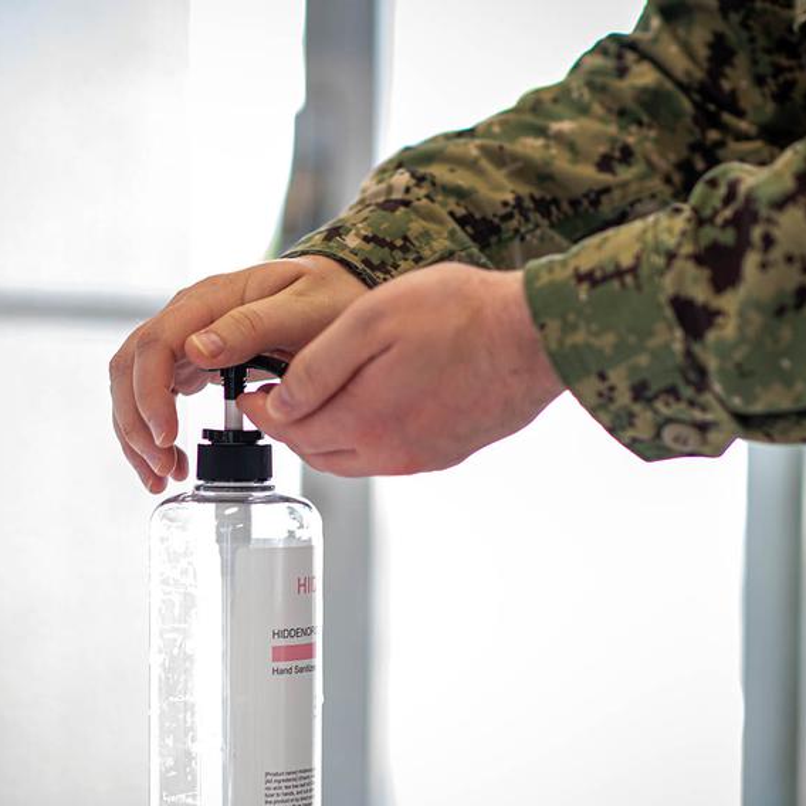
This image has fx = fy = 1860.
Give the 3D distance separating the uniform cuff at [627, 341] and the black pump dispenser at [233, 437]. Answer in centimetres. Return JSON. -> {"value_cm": 27.1}
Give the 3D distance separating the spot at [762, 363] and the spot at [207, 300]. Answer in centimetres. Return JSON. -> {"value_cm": 37.1}
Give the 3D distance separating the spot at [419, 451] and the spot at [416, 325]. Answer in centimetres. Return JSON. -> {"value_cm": 7.8}
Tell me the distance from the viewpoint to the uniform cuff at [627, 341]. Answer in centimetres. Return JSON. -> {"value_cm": 90.7}
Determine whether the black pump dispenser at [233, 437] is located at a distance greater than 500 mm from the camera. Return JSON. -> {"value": true}
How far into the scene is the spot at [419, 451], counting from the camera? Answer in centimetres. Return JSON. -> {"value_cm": 98.6}
